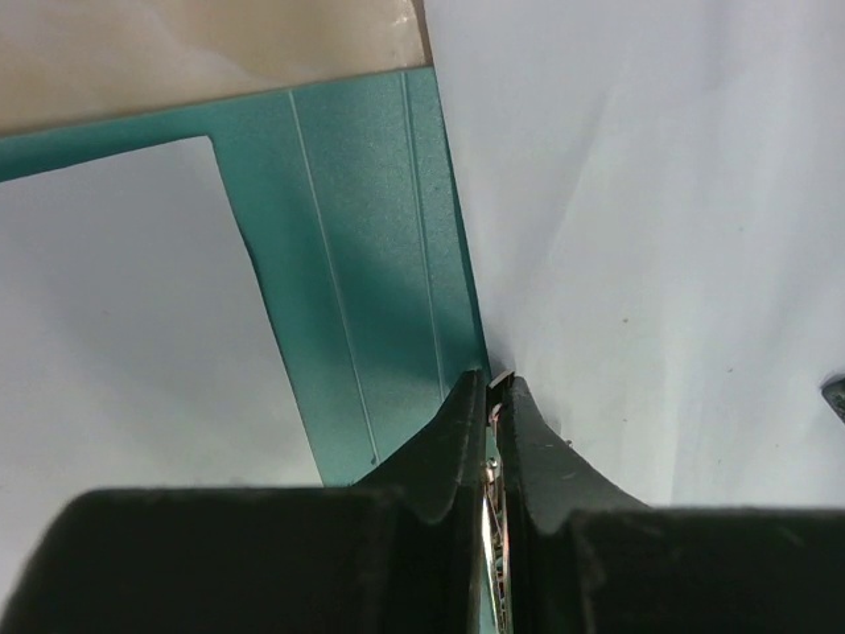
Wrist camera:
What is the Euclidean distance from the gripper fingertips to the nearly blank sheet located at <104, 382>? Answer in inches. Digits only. 3.3
